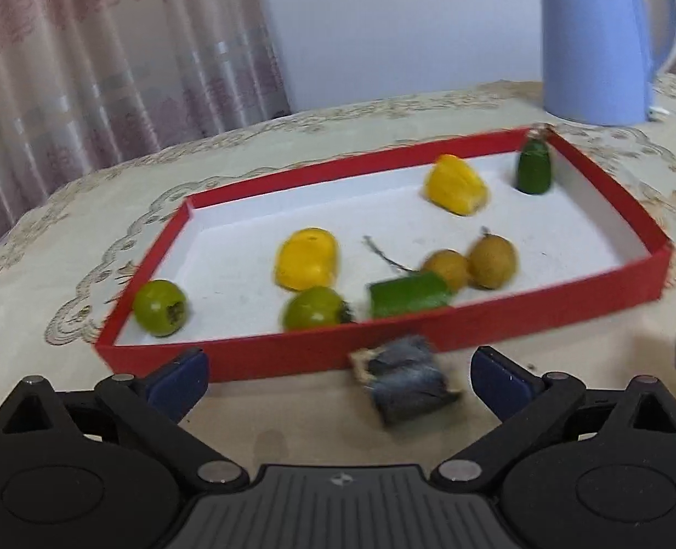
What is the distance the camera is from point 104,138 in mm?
903

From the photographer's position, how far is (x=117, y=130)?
0.932 metres

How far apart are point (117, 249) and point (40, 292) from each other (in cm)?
9.8

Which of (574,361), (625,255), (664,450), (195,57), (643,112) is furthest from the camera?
(195,57)

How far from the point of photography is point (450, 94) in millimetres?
576

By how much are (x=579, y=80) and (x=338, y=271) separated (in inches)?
14.72

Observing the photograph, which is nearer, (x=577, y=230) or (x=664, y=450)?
(x=664, y=450)

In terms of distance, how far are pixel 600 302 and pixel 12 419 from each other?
0.738 ft

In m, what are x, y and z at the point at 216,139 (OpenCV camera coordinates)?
(-0.201, -0.221, 0.634)

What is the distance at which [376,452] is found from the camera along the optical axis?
0.508 ft

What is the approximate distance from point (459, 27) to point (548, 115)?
73.7 cm

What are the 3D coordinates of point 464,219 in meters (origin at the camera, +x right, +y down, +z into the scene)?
(0.089, -0.038, 0.278)

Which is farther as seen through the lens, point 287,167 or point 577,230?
point 287,167

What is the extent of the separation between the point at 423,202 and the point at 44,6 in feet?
3.212

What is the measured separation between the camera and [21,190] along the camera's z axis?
2.411 ft

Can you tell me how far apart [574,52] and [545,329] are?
376 millimetres

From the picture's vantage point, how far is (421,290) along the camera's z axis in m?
0.181

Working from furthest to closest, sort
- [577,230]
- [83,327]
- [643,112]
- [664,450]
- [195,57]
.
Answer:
[195,57]
[643,112]
[83,327]
[577,230]
[664,450]

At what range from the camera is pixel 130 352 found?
0.192m

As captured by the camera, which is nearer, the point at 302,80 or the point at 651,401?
the point at 651,401

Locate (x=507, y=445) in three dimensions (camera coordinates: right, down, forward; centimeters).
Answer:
(3.2, 3.3, 6.8)

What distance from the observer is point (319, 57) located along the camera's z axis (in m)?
1.193

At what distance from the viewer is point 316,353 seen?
182 mm
